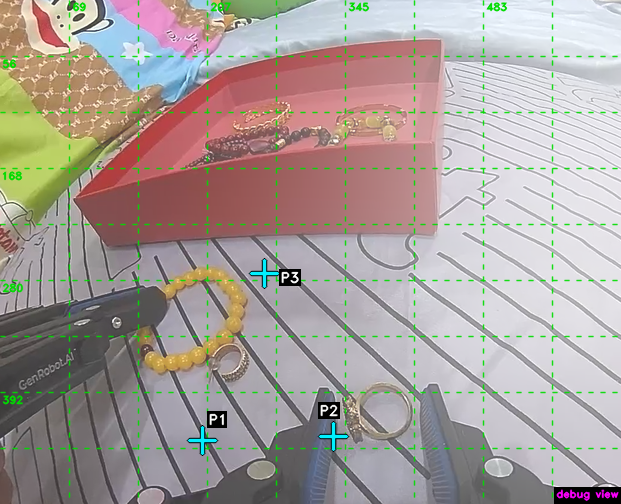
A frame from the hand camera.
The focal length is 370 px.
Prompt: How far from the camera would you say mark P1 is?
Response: 12.9 centimeters.

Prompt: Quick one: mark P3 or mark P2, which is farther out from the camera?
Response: Mark P3.

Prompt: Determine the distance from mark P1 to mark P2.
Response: 5.8 centimeters.

